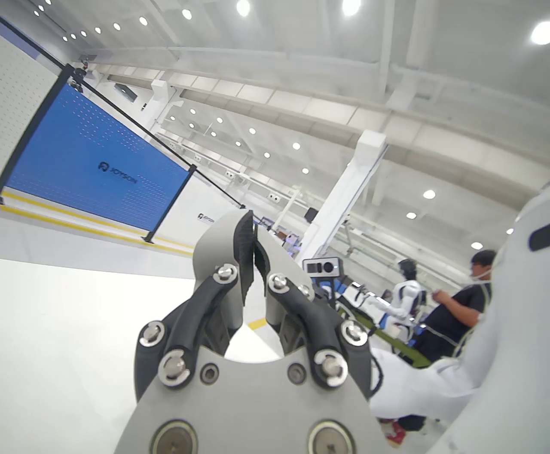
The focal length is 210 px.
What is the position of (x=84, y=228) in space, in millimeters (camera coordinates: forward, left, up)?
(1843, 1641, 5)

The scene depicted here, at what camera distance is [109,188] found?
6.543 ft

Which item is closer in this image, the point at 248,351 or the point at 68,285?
the point at 68,285

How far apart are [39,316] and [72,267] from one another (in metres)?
1.376

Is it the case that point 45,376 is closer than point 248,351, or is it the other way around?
point 45,376

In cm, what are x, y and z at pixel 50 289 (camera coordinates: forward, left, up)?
(37.6, 41.3, -11.7)

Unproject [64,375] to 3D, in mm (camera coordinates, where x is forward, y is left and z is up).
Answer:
(264, 279, -208)

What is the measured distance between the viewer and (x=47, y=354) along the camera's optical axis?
0.271 metres

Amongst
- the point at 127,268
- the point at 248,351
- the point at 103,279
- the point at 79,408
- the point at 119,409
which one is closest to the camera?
the point at 79,408

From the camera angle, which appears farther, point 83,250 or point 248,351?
point 83,250

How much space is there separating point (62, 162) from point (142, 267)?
3.638ft

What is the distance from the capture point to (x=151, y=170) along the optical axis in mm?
2223

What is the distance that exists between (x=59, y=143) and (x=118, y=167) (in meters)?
0.486

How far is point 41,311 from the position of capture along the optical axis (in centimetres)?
32.3

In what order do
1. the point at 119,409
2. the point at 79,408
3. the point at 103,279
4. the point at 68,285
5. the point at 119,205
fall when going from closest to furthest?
the point at 79,408, the point at 119,409, the point at 68,285, the point at 103,279, the point at 119,205

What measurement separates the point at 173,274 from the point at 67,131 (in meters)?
1.567

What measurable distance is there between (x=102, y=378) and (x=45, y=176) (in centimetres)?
207.1

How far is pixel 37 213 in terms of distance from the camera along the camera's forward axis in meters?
1.550

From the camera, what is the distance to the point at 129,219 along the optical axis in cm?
230.6

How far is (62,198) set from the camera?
5.663 ft

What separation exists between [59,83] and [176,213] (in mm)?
1709

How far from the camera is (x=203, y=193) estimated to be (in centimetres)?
296.2

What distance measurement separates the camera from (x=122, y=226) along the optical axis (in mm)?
2284
